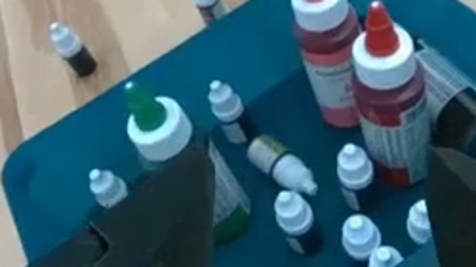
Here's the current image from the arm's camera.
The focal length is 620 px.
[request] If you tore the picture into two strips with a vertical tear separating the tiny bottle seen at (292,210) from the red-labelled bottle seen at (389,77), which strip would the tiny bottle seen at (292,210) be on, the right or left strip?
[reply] left
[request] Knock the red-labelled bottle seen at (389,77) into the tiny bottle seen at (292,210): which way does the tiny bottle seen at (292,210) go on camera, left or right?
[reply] left
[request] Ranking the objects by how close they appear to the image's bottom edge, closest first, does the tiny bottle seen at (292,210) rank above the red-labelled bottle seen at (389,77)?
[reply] yes
